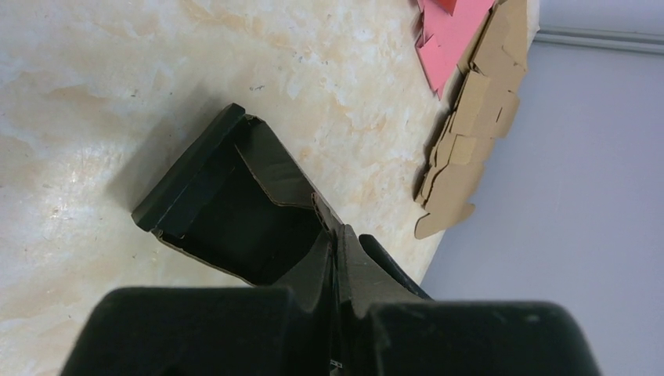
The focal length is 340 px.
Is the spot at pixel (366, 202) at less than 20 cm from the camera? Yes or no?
no
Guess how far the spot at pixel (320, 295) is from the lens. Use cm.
approx. 7.5 cm
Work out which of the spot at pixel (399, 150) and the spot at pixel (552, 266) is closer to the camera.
the spot at pixel (399, 150)
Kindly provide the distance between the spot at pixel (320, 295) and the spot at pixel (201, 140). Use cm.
approx. 14.4 cm
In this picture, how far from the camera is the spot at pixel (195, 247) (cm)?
approx. 20.7 cm
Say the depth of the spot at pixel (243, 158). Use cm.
approx. 19.1 cm
